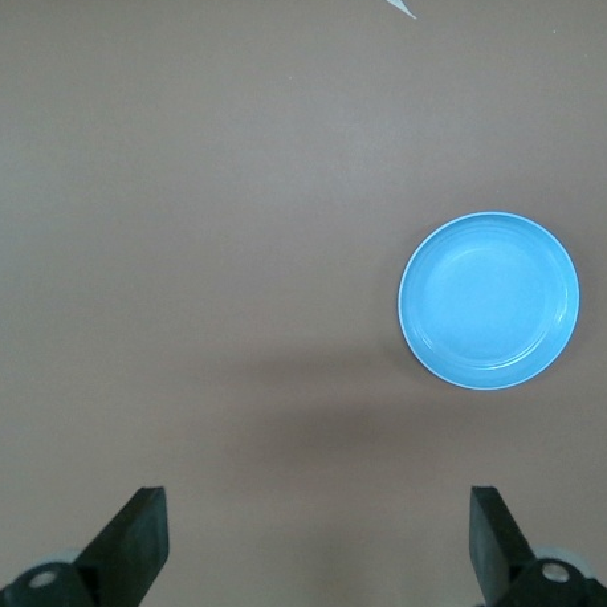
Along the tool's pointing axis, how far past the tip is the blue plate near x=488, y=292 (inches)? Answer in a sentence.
Looking down the gripper's axis, the fingertips are behind the blue plate near x=488, y=292 by 16.4 inches.
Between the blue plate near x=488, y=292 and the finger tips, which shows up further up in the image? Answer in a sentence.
The blue plate near x=488, y=292 is further up in the image.
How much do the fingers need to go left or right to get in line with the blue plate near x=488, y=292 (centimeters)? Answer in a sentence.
Seen from the wrist camera, the blue plate near x=488, y=292 is offset from the fingertips by 16.2 centimeters right.
